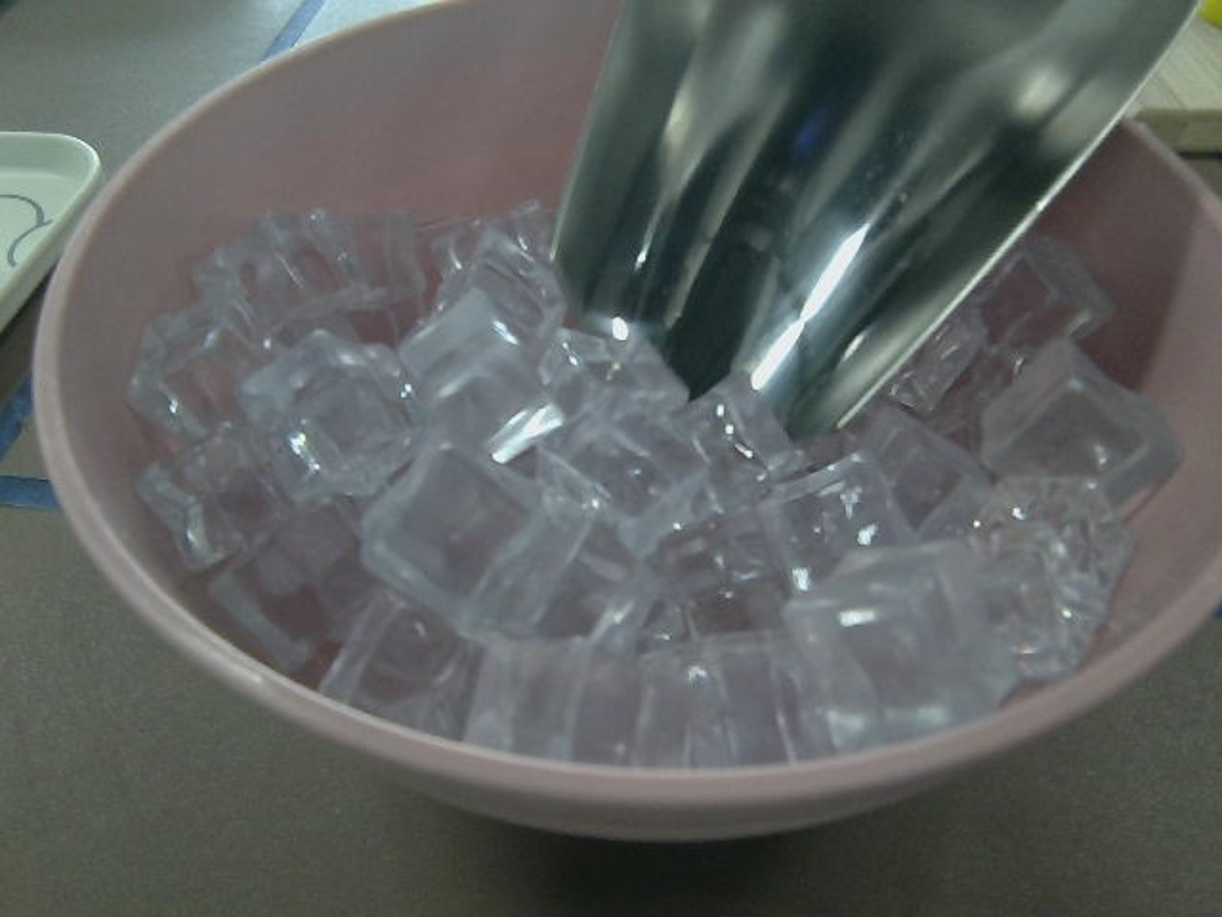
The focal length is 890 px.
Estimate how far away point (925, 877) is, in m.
0.18
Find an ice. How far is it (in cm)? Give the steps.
Position in the image: (1062, 421)
Edge pixels: (1008, 389), (1146, 492)
Size in the image = sqrt((1146 - 1008)^2 + (492 - 389)^2) = 172 px
Real size ≈ 3.1 cm
Depth = focal length * real size / size in the image = 890 * 3.1 / 172 = 16.0 cm
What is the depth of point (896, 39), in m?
0.17
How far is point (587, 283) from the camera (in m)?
0.20
